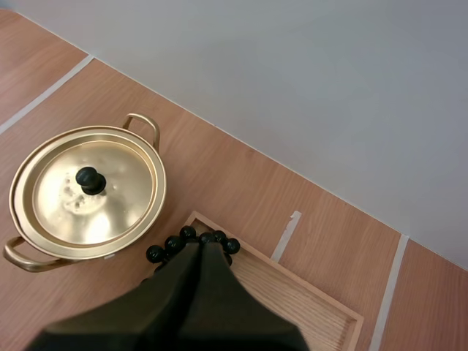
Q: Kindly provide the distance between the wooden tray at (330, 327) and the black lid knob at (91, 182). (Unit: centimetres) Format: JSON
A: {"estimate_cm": 34.0}
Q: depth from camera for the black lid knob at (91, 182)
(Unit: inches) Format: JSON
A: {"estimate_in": 12.2}
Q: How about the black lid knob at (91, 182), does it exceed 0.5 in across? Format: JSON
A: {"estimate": true}
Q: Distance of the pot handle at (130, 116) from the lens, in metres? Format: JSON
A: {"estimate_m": 0.362}
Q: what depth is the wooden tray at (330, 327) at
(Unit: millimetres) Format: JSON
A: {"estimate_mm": 361}
